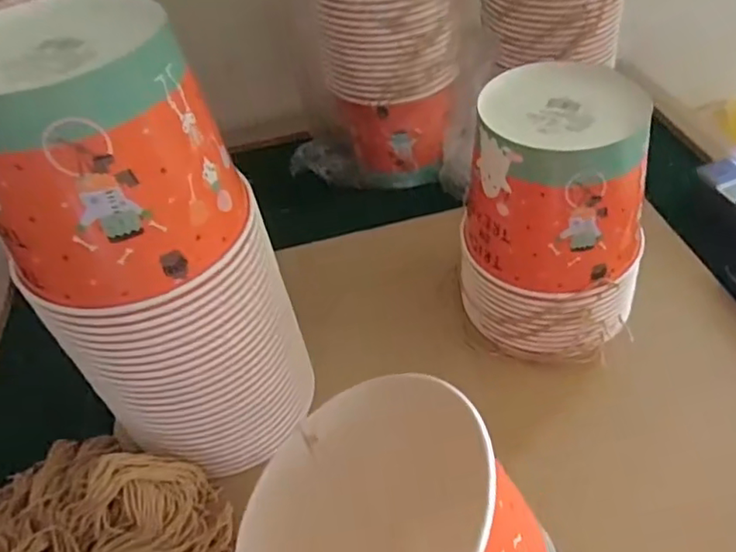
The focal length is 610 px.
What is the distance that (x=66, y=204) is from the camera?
13.22 inches

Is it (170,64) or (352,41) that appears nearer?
(170,64)

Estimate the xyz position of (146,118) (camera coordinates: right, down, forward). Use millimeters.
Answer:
(-117, -84, 333)

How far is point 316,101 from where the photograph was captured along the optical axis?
0.750m

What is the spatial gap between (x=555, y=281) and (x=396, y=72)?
310 mm

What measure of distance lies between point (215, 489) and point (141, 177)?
0.897 ft

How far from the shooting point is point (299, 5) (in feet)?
2.240

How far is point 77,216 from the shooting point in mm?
340

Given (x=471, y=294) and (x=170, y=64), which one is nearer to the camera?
(x=170, y=64)

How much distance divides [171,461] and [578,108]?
0.422 meters

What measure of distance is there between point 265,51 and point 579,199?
46.1 cm

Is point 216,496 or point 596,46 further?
point 596,46

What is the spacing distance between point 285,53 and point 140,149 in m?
0.441

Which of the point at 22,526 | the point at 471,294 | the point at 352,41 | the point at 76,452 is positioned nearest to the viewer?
the point at 22,526

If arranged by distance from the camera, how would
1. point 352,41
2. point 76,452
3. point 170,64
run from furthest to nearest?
1. point 352,41
2. point 76,452
3. point 170,64

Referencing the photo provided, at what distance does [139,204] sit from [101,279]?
0.176ft

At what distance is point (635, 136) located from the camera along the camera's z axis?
0.435 meters

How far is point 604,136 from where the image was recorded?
432 millimetres

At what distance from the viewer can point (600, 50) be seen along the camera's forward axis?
68.1 cm

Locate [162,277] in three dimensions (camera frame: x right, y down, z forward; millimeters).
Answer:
(-121, 1, 372)

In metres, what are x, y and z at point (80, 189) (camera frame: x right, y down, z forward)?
(-0.149, -0.045, 0.329)

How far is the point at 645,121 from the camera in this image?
443mm

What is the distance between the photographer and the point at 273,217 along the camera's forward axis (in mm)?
883
